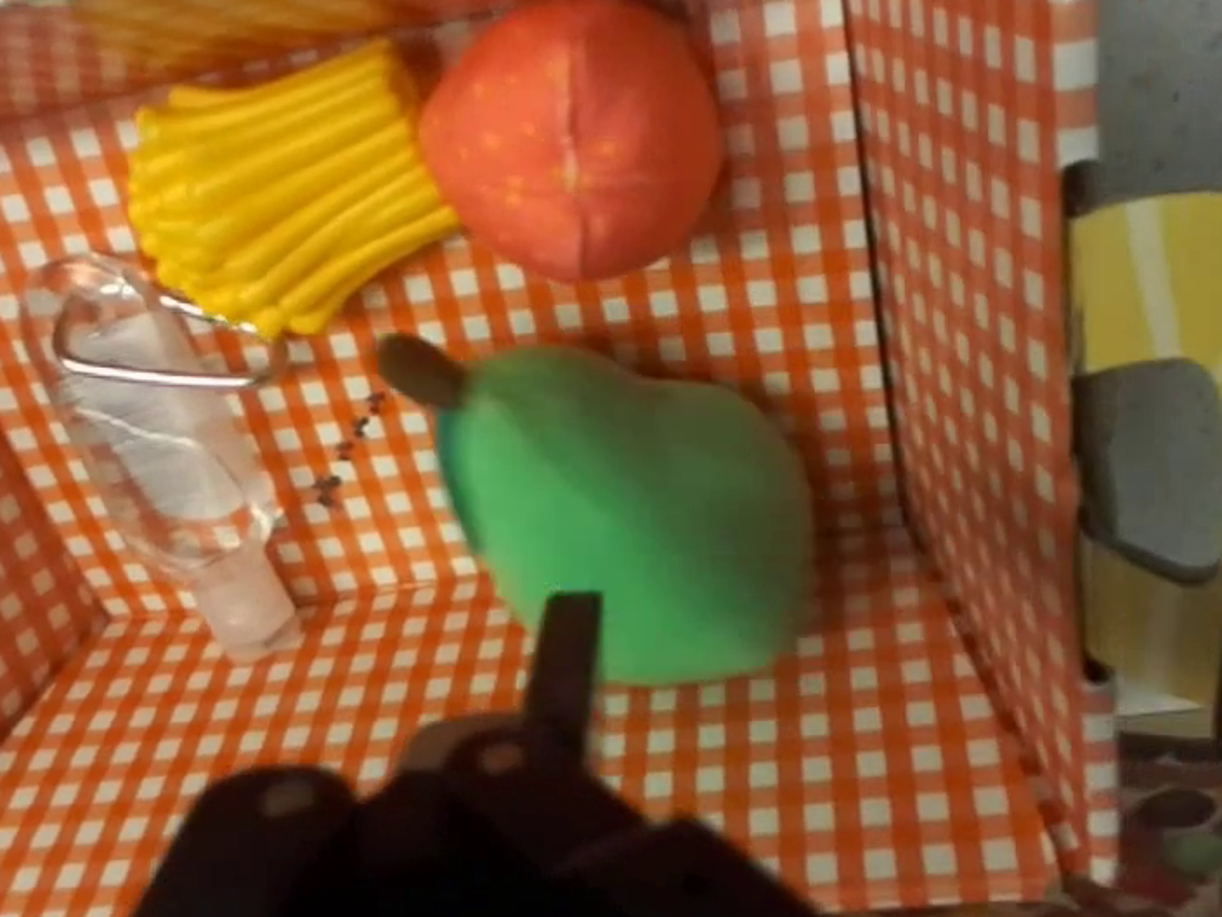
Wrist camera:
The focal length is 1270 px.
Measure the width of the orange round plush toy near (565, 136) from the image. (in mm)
50
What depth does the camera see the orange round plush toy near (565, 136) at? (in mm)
211
